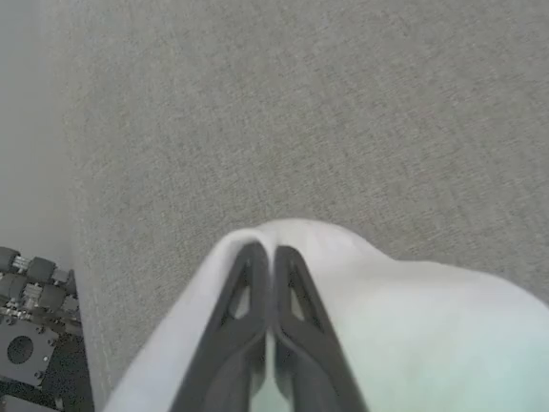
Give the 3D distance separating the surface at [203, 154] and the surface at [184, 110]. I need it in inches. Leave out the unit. 1.1
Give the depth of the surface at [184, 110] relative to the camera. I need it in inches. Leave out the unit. 9.0
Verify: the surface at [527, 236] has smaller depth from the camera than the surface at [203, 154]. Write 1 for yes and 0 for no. 1
